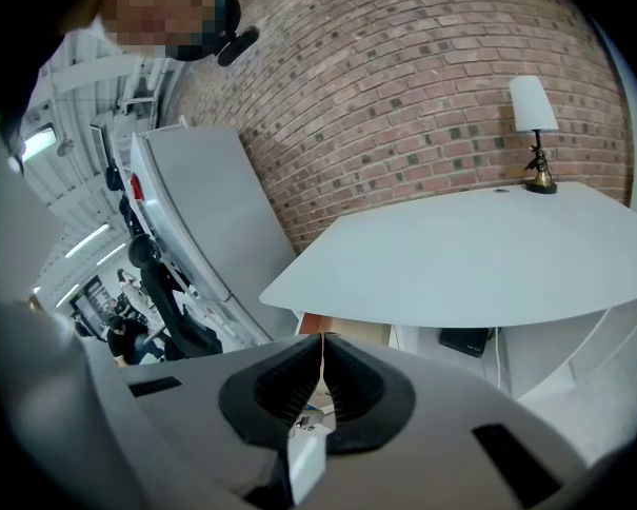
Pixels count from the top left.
[INFO] the point at x=299, y=322 z distance from camera: 48.8 centimeters
[INFO] the point at x=407, y=131 distance from lens: 47.4 centimeters
[INFO] foreground pick, the point at x=255, y=142 vs the point at x=430, y=300: the point at x=430, y=300
[INFO] spatial distance the point at x=255, y=142 to the point at x=407, y=131: 81.2 centimeters
[INFO] farther from camera (the point at x=413, y=249 vs the point at x=349, y=330): the point at x=349, y=330
[INFO] the point at x=361, y=133 range from camera: 55.7 centimeters
[INFO] distance between the point at x=349, y=330 and the point at x=430, y=300: 33.1 centimeters
